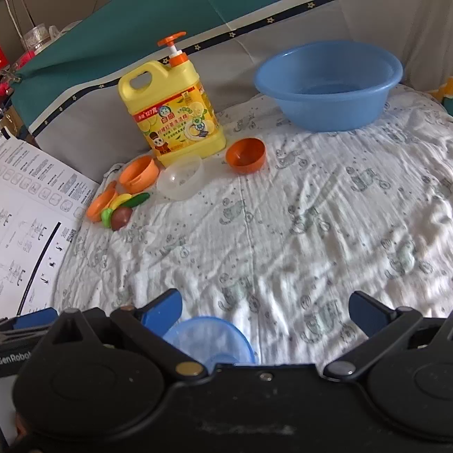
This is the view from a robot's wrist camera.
<question>Do you know how wide the small orange bowl located at (x=246, y=156) is? Tell me briefly.</question>
<answer>65 millimetres wide.</answer>
<question>Which of the small orange bowl located at (x=246, y=156) and the translucent blue bowl located at (x=327, y=85) is at the greater distance from the camera? Tell me briefly.</question>
<answer>Looks like the translucent blue bowl.</answer>
<question>From the small orange bowl located at (x=246, y=156), how far is the translucent blue bowl located at (x=327, y=85)? Tell me briefly.</question>
<answer>Roughly 278 millimetres in a straight line.</answer>
